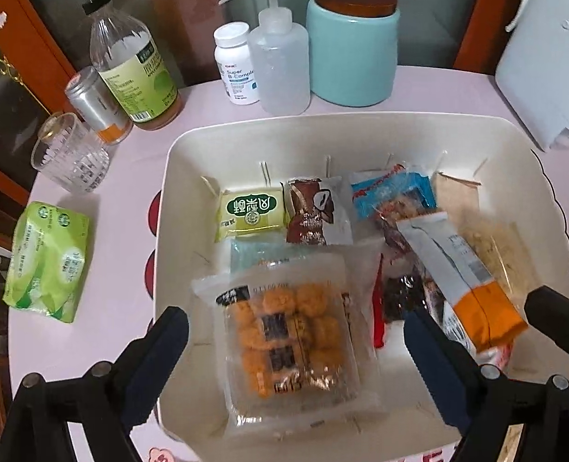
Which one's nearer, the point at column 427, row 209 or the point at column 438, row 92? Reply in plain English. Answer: The point at column 427, row 209 sits closer.
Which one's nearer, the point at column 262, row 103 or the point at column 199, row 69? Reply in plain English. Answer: The point at column 262, row 103 sits closer.
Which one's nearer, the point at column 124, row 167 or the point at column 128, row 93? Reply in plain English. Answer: The point at column 128, row 93 sits closer.
